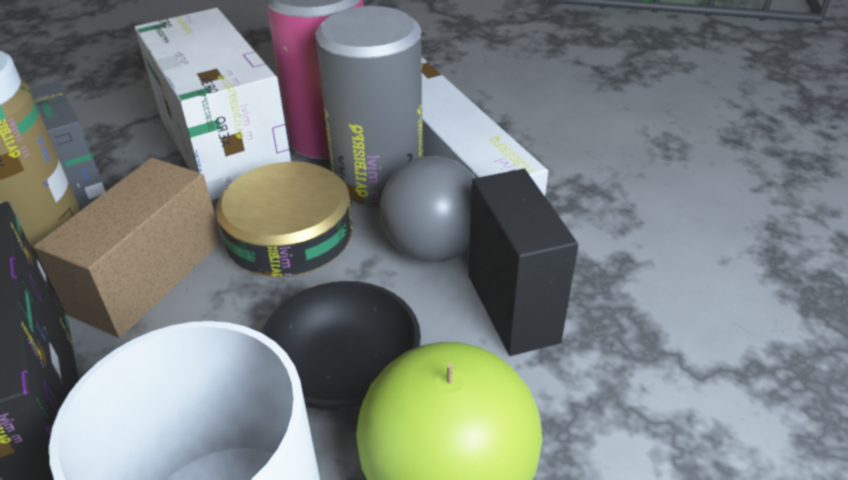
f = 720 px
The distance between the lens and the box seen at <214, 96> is 47.3 cm.
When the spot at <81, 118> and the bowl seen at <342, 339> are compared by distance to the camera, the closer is the bowl seen at <342, 339>.
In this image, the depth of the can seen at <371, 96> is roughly 44.8 cm.
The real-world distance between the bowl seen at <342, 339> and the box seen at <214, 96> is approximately 18.5 cm.
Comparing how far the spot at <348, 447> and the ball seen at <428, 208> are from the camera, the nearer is the spot at <348, 447>.
